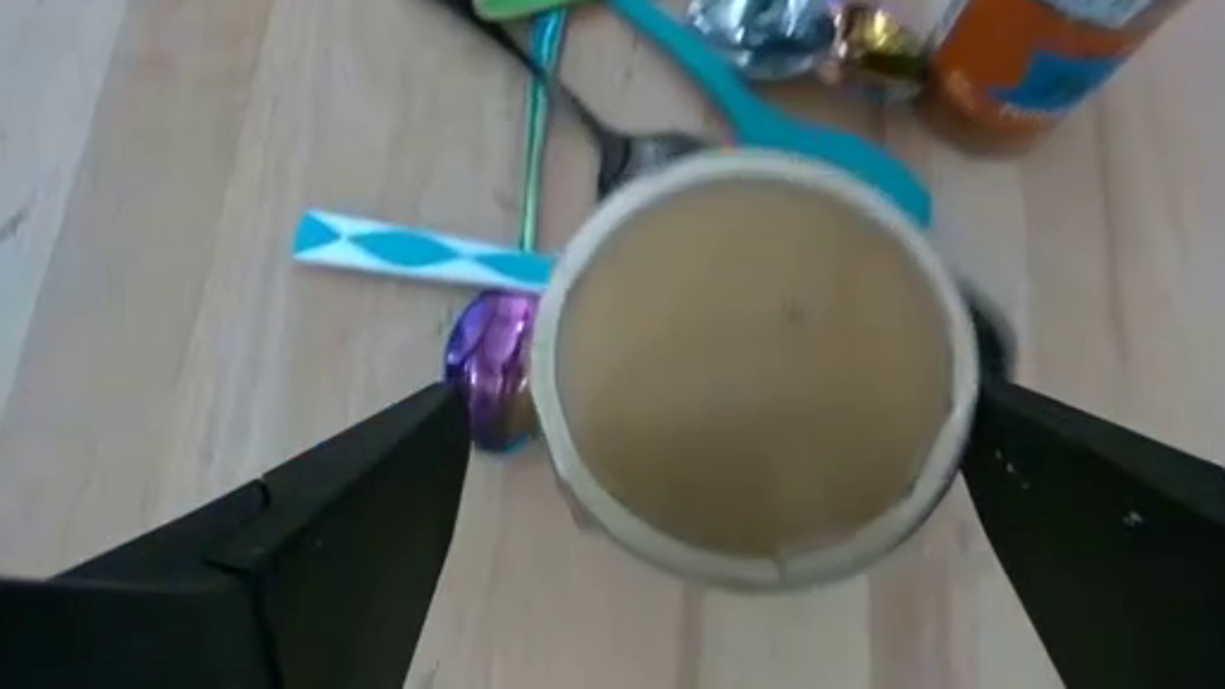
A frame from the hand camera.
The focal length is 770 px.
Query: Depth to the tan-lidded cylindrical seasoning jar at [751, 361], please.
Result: roughly 10.2 centimeters
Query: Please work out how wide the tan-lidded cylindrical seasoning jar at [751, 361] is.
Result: roughly 5.6 centimeters
